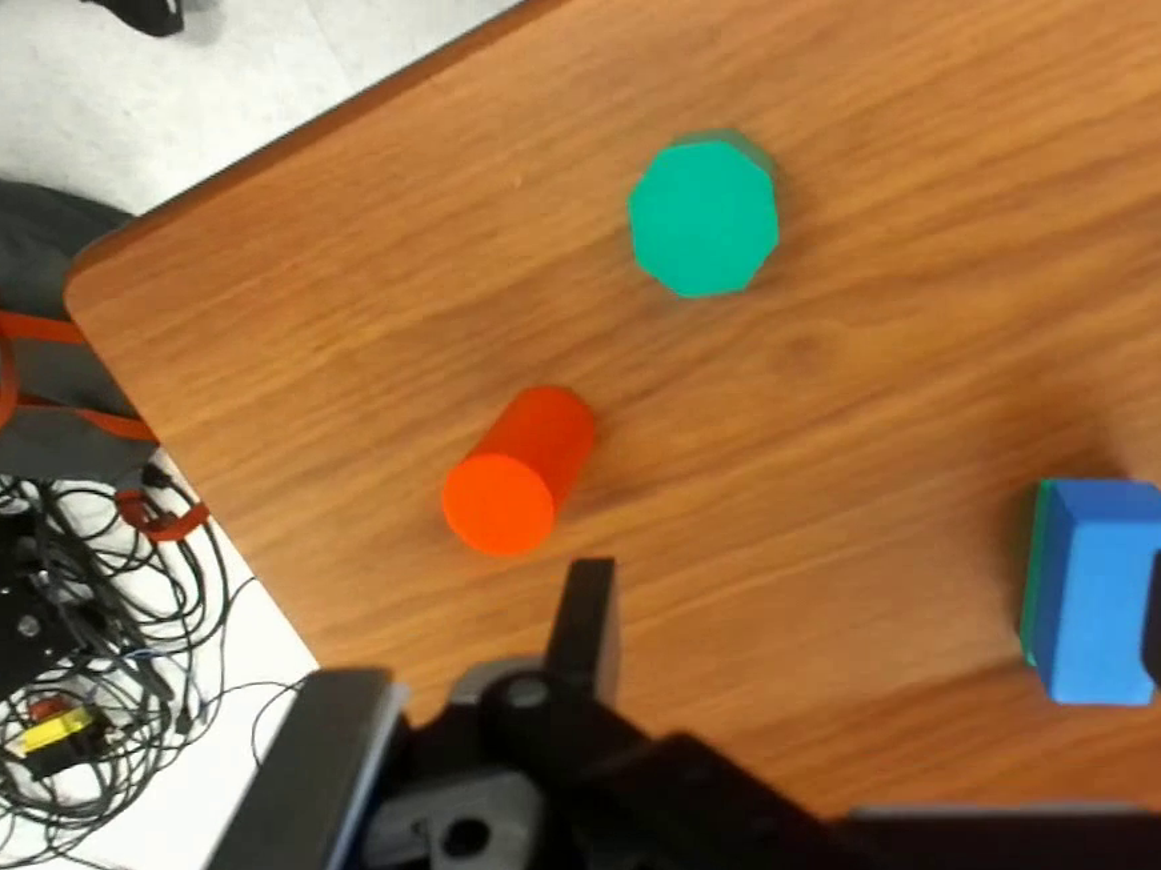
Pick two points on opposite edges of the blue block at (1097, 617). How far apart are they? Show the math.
Actual span ≈ 6.5 cm
Opposite edges: (1087, 704), (1115, 480)
Apparent span = sqrt((1115 - 1087)^2 + (704 - 480)^2) = 226 px
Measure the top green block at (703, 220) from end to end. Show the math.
Actual span ≈ 4.0 cm
Opposite edges: (694, 134), (711, 294)
Apparent span = sqrt((711 - 694)^2 + (294 - 134)^2) = 161 px
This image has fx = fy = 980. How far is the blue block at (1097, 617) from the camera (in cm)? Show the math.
Distance = focal length * actual span / apparent span = 980 * 6.5 / 226 = 28.2 cm
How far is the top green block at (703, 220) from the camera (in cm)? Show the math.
Distance = focal length * actual span / apparent span = 980 * 4.0 / 161 = 24.3 cm
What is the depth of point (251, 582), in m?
1.26
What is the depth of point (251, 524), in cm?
34.7
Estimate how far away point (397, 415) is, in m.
0.32
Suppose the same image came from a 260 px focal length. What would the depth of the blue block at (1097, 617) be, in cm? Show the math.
Distance = focal length * actual span / apparent span = 260 * 6.5 / 226 = 7.5 cm
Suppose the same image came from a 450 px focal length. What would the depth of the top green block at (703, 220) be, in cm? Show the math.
Distance = focal length * actual span / apparent span = 450 * 4.0 / 161 = 11.2 cm
